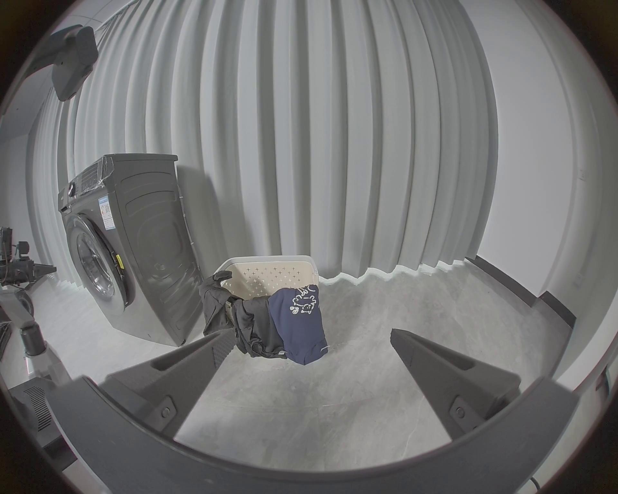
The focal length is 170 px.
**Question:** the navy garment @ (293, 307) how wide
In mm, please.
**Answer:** 136

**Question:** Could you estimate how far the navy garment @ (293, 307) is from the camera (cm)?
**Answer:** 44.9

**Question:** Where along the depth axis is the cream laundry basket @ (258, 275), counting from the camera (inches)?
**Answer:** 28.5

